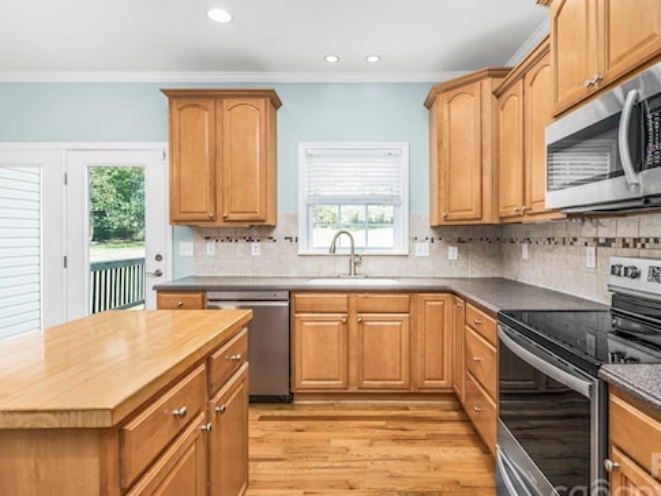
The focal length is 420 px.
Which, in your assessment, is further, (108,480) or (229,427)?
(229,427)

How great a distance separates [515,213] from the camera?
8.74ft

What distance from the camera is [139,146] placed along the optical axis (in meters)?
3.81

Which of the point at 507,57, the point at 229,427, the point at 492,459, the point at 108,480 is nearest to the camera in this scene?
the point at 108,480

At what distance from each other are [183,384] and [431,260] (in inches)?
110

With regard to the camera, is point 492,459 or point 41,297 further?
point 41,297

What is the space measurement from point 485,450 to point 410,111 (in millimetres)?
2721

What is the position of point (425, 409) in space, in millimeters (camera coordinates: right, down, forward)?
(706, 1184, 3068)

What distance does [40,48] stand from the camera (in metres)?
3.38

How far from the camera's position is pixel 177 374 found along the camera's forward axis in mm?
1182

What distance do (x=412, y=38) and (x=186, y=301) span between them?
2.56 meters

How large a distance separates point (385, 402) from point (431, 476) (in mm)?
996

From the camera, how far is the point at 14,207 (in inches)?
153

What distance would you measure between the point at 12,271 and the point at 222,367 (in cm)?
334

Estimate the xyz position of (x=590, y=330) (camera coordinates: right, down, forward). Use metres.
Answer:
(1.00, 0.31, 1.55)

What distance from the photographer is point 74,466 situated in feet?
2.87

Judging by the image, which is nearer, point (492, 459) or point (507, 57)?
point (492, 459)

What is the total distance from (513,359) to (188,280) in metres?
2.62

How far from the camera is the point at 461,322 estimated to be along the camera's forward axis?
290 cm

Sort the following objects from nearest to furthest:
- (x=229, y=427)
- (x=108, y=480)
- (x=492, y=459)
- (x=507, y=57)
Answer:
(x=108, y=480) < (x=229, y=427) < (x=492, y=459) < (x=507, y=57)

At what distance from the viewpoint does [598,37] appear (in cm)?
153

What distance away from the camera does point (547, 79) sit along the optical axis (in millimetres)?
2210

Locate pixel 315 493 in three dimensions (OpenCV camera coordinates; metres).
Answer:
(-0.07, 1.22, 2.11)
